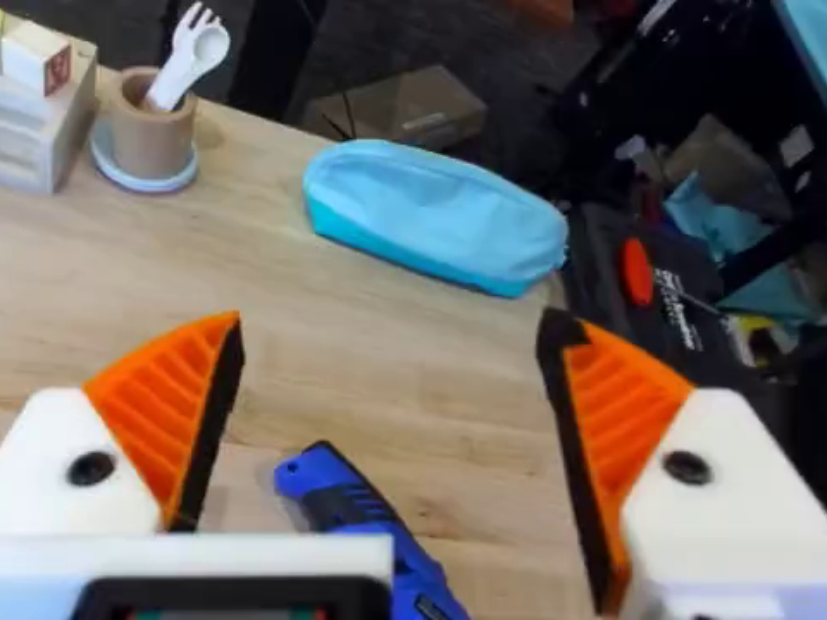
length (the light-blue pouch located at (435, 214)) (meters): 0.24
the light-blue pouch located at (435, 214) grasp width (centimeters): 10
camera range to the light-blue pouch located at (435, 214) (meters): 0.52
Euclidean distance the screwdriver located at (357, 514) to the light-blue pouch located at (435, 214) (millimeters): 256
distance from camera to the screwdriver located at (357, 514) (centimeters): 37
